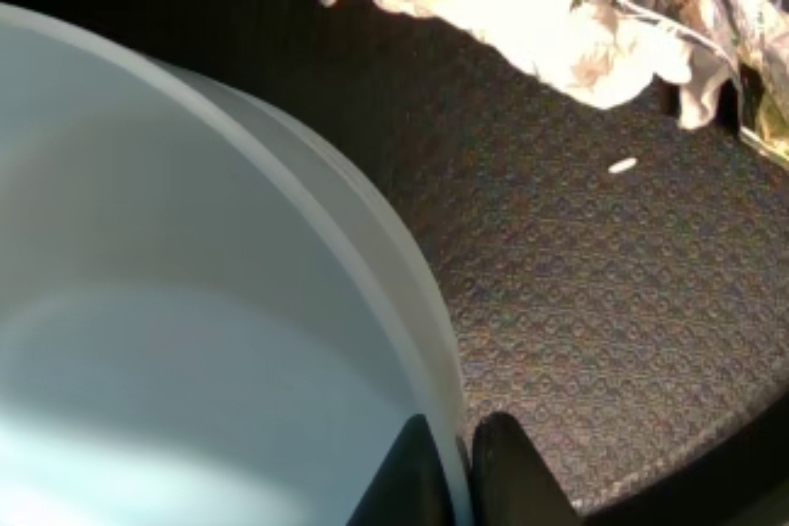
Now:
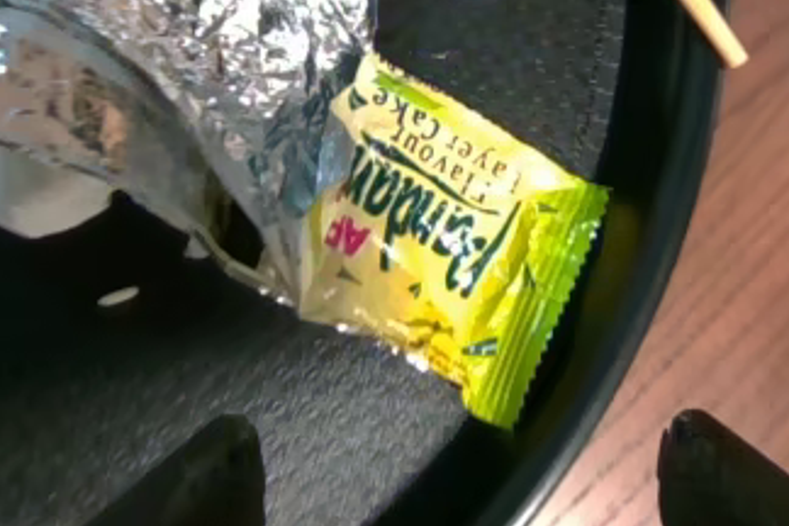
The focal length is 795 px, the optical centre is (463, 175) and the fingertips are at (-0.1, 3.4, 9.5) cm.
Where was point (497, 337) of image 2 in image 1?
out of view
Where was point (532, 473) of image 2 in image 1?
out of view
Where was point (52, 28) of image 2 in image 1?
out of view
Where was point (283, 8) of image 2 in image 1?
out of view
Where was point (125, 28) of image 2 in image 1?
out of view
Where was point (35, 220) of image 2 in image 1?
[599, 96]
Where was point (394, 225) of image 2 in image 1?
out of view
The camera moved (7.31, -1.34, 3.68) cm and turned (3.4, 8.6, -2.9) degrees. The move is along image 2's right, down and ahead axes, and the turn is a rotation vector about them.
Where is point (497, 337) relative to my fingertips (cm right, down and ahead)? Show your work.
Same point in image 1: out of view, so can't triangulate
Estimated depth: about 16.2 cm
Right of the camera = (x - centre x) * depth / focal length = (497 - 463) * 16.2 / 795 = 0.7 cm
Down from the camera = (y - centre y) * depth / focal length = (337 - 175) * 16.2 / 795 = 3.3 cm
Offset = (right, down, depth) - fingertips = (0.7, 3.3, 16.2) - (-0.1, 3.4, 9.5) = (0.8, -0.1, 6.7) cm
Would closing now pinch that exact spot? no
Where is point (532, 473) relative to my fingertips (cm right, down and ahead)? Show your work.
Same point in image 1: out of view, so can't triangulate
Estimated depth: about 15.5 cm
Right of the camera = (x - centre x) * depth / focal length = (532 - 463) * 15.5 / 795 = 1.3 cm
Down from the camera = (y - centre y) * depth / focal length = (473 - 175) * 15.5 / 795 = 5.8 cm
Offset = (right, down, depth) - fingertips = (1.3, 5.8, 15.5) - (-0.1, 3.4, 9.5) = (1.4, 2.4, 6.0) cm
Would closing now pinch that exact spot? no
